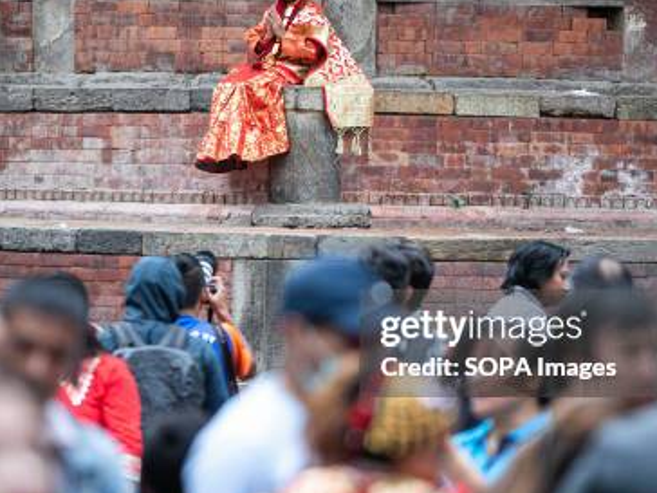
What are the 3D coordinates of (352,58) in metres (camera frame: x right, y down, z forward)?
(0.20, -1.50, 30.74)

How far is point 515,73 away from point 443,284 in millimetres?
5385

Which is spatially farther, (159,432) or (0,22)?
(0,22)

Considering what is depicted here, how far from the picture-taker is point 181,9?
33719 millimetres

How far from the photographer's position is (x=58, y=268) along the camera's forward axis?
2879cm

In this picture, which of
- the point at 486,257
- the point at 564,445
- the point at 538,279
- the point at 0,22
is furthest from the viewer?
the point at 0,22

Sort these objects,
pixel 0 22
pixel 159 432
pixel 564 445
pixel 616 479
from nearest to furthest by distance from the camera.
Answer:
pixel 616 479
pixel 564 445
pixel 159 432
pixel 0 22

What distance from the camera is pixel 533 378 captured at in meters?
11.0

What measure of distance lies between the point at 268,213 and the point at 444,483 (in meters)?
20.3

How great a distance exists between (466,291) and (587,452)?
69.7 feet

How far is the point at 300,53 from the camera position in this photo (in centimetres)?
2967

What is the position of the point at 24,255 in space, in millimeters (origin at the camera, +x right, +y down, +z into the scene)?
(-2293, 68, 28924)

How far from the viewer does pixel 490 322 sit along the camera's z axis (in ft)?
44.1

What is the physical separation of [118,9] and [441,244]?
21.3 feet

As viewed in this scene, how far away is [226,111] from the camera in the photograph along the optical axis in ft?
97.8

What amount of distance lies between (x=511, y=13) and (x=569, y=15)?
0.55 m

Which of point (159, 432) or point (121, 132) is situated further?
point (121, 132)

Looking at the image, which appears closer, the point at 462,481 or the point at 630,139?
the point at 462,481

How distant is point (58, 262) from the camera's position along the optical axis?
2881cm

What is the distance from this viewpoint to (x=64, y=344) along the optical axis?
9450mm

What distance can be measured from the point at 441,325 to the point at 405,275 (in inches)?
127

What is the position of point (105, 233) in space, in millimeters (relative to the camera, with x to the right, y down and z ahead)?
(-1655, -94, 28489)

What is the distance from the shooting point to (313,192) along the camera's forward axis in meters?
30.3
